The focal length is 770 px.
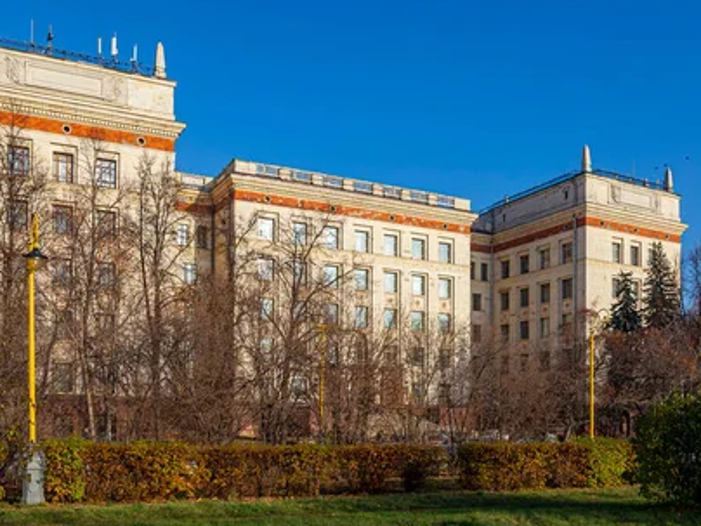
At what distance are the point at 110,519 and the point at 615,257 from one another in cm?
4880

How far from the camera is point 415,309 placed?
53.0 metres

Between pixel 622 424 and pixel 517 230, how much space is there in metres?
22.8

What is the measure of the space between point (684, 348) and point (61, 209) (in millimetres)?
29333

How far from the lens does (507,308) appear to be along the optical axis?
200ft

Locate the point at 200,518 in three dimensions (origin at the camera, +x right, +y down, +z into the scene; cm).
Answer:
(-253, 430, 1289)

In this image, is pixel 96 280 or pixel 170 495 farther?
pixel 96 280

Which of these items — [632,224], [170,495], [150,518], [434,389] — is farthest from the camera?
[632,224]

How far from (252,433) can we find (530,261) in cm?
3806

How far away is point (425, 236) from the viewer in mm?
54297

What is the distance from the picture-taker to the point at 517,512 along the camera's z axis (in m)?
13.3

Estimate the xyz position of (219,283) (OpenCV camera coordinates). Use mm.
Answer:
(-4630, 740, 27123)

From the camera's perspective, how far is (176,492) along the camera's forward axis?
15323 mm

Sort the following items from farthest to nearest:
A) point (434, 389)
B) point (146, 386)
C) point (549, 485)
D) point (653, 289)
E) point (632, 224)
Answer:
point (632, 224)
point (653, 289)
point (434, 389)
point (146, 386)
point (549, 485)

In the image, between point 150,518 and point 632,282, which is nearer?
point 150,518

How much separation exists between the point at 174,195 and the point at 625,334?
82.2ft

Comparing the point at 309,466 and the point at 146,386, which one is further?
the point at 146,386

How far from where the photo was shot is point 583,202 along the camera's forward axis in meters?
54.0

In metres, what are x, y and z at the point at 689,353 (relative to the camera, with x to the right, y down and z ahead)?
(16.27, 4.33, 36.42)

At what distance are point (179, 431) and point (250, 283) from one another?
345 inches

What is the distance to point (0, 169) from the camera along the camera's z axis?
94.4 ft

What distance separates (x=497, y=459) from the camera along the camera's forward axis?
691 inches

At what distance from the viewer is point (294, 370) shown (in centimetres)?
2482
